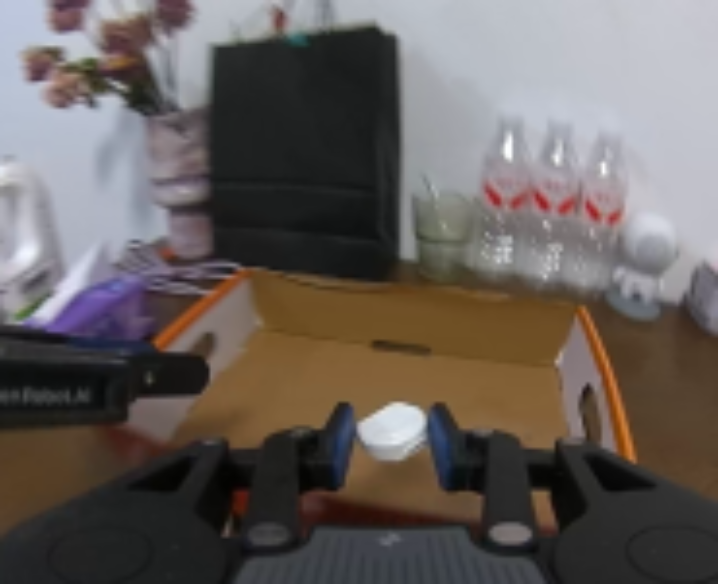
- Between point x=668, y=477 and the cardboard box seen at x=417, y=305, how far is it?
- 27.1 centimetres
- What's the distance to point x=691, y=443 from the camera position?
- 25.7 centimetres
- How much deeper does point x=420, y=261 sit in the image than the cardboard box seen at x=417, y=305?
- 18.5 centimetres
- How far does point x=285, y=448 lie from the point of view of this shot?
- 8.8 centimetres
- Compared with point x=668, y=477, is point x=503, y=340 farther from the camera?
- yes
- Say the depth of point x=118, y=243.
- 86.8 centimetres
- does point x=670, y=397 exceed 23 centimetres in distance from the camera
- yes
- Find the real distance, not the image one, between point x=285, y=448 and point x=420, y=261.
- 48.8 centimetres
